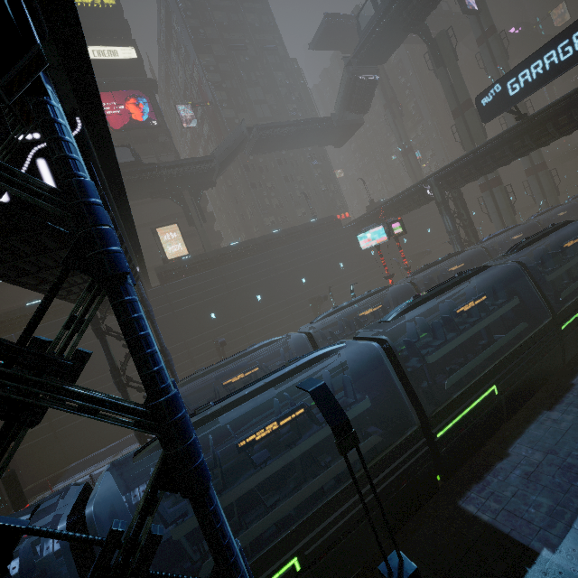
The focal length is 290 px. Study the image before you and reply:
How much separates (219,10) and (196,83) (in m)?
13.4

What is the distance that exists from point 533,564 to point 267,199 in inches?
1788

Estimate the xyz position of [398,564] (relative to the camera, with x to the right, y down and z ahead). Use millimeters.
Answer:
(1818, 4557, 4789)

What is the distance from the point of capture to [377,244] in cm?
2458

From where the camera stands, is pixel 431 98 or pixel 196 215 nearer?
pixel 196 215

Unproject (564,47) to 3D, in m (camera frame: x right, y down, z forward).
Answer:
(15.29, -13.39, 16.02)

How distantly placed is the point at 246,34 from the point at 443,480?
66.1 m

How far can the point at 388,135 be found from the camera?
74.9m

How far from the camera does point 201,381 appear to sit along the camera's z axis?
29.3m

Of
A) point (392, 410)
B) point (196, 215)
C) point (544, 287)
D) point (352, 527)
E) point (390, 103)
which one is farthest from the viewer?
point (390, 103)

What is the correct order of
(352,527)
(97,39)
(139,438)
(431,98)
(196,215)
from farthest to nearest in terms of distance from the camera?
(431,98), (97,39), (196,215), (139,438), (352,527)

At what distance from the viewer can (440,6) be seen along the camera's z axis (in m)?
51.6

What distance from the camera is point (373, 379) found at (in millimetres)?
9617

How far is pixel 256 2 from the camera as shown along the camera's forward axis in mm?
52906

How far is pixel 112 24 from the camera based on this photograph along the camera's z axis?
4094cm

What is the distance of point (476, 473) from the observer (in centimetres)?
884

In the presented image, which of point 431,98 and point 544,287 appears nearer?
point 544,287

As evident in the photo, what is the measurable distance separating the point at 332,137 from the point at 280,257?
23807 mm

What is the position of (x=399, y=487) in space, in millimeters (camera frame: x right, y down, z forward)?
(3065, 5493, 8008)

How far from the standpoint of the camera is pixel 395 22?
3059 centimetres

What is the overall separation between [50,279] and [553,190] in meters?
50.2

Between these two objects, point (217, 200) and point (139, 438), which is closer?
point (139, 438)

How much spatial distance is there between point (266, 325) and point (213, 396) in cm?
1814
